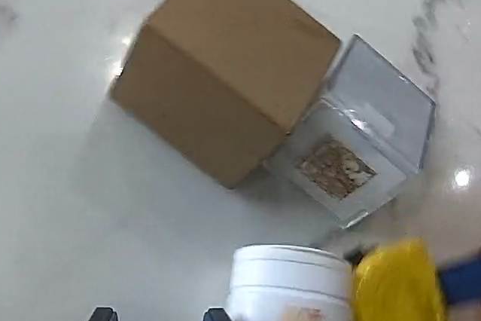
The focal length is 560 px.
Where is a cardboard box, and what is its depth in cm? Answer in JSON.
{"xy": [226, 65], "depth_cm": 17.4}
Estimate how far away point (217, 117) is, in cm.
18.4
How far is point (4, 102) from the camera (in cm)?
19.4
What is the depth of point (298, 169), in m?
0.211
